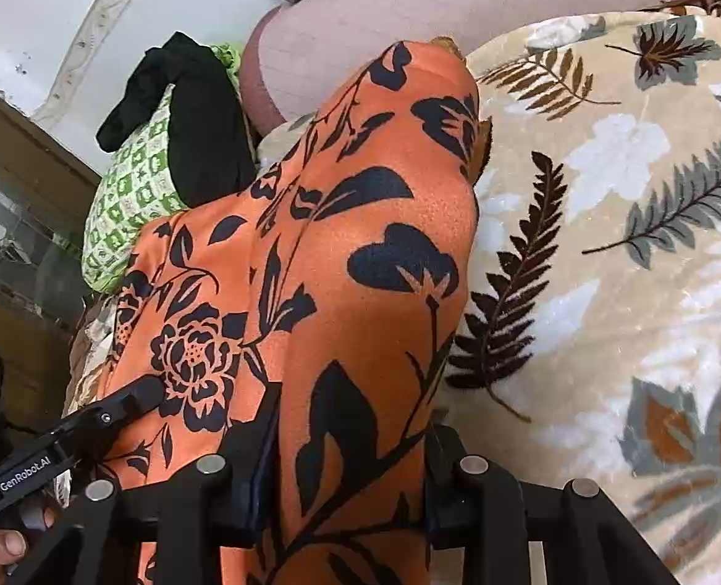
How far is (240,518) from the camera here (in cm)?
6.3

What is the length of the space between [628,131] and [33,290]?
141.8 cm

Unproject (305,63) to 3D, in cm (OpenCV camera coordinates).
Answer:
(-7.8, -34.3, 49.1)

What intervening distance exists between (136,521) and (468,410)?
21.9 centimetres

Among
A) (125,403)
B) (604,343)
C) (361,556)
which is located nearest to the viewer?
(361,556)

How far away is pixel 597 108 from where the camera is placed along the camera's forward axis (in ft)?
0.944

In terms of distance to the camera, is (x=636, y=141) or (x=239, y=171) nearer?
(x=636, y=141)

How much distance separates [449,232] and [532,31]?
1.446 ft

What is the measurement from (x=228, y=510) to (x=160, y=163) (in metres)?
0.612

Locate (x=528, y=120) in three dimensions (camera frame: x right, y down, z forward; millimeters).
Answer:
(173, -173, 331)

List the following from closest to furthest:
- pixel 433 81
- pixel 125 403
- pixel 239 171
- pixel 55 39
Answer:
pixel 433 81, pixel 125 403, pixel 239 171, pixel 55 39

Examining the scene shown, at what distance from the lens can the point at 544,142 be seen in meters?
0.309

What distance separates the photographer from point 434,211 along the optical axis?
8.2 centimetres

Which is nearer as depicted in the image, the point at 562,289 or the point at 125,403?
the point at 125,403

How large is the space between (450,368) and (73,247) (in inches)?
50.59

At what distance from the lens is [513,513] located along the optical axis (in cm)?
5.9

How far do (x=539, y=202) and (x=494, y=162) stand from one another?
7.0 cm

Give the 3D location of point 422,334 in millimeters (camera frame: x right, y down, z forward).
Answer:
(13, 9, 78)

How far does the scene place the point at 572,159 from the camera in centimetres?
28.3

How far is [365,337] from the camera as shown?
75 mm

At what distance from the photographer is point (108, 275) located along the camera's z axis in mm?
675

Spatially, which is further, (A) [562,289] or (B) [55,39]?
(B) [55,39]

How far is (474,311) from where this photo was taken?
0.277 metres
